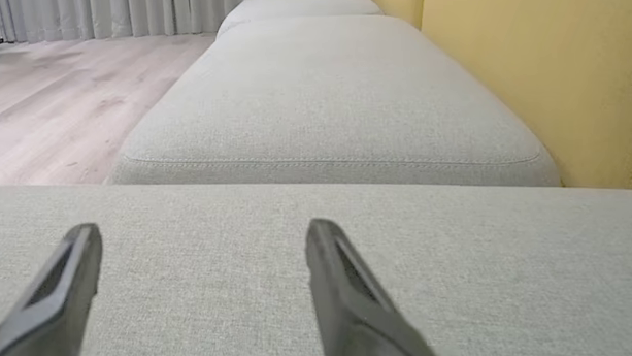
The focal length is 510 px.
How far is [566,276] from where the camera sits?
34.5 cm

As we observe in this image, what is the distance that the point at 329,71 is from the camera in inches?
34.62

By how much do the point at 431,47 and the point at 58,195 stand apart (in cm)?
89.3

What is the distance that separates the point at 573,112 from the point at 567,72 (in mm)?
56

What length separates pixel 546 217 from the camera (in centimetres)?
41.9

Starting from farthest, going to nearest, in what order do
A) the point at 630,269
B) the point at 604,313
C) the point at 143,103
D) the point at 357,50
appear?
the point at 143,103, the point at 357,50, the point at 630,269, the point at 604,313

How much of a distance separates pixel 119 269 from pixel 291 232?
12.5 cm

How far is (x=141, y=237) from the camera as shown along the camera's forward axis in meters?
0.35

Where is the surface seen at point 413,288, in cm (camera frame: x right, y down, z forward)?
(5.6, 6.5, 31.6)

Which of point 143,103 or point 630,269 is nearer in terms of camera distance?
point 630,269

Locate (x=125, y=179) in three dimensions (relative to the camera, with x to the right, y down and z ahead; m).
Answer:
(-0.248, 0.001, 0.635)

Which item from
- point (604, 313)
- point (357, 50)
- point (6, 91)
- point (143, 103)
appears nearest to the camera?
point (604, 313)

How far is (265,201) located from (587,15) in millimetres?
484

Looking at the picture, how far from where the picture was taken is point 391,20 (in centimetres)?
149.2

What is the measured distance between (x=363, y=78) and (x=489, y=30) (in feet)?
1.02

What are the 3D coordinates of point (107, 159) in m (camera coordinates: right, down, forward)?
(-0.634, -0.060, 1.477)

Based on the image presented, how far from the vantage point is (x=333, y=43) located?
1121 millimetres

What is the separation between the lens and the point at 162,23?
3600 millimetres

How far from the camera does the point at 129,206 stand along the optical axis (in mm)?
407

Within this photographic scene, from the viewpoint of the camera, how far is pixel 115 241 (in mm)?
346

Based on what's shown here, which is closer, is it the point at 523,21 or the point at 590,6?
the point at 590,6

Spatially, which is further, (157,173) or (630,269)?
(157,173)

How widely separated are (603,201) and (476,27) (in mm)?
700
